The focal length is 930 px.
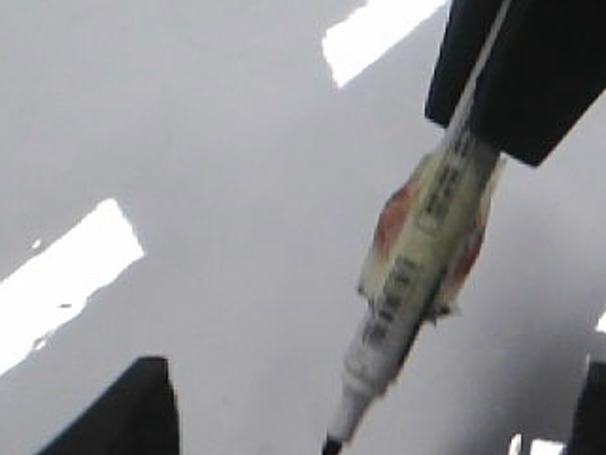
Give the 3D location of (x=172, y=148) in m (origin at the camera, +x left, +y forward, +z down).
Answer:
(0.048, 0.350, -0.030)

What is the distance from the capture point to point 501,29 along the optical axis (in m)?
0.208

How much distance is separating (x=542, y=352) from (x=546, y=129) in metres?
0.142

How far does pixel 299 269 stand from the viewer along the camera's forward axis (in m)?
0.332

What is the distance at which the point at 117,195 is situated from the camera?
0.332 m

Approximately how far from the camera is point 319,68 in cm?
39.5

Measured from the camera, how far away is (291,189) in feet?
1.156

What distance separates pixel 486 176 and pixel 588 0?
0.047 metres

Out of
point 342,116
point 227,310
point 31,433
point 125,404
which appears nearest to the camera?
point 125,404

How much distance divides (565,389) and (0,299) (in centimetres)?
19.2

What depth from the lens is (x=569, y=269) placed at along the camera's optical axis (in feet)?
1.194

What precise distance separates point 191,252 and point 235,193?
0.031m

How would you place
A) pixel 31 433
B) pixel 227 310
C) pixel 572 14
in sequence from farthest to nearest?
pixel 227 310 > pixel 31 433 > pixel 572 14

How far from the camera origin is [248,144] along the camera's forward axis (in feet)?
1.181

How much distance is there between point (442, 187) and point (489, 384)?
0.418 feet

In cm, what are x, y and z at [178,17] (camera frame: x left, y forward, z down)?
(5.2, 39.2, -8.8)

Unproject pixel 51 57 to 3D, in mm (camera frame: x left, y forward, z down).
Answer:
(96, 362, -65)

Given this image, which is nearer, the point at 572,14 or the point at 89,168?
the point at 572,14

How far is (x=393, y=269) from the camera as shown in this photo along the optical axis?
22.1cm

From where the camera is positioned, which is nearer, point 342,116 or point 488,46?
point 488,46

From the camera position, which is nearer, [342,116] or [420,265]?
[420,265]

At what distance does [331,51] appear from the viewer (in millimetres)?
402

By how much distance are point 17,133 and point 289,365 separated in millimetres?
127
